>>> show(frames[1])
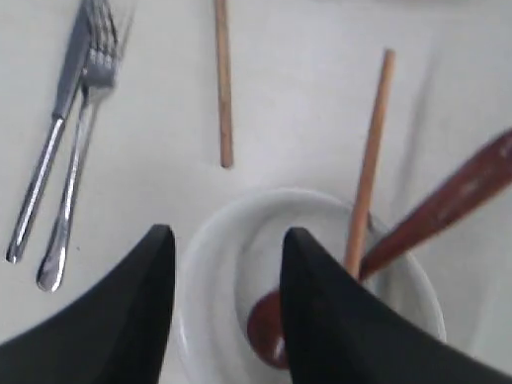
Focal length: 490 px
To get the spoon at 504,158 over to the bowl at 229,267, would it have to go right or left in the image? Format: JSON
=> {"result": "left"}
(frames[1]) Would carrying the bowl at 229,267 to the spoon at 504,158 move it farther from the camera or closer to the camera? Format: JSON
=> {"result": "closer"}
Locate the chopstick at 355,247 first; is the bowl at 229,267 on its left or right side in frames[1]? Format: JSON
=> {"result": "left"}
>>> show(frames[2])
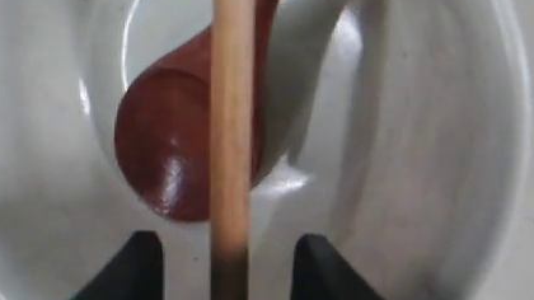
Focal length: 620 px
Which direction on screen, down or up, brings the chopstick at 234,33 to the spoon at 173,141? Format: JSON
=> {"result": "down"}
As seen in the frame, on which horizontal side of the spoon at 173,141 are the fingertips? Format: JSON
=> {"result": "right"}
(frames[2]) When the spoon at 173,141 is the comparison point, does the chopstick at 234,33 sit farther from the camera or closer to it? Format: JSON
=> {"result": "closer"}
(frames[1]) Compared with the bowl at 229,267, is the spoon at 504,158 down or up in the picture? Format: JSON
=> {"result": "up"}
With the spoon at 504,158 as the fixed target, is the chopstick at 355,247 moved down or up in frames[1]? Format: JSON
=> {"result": "up"}
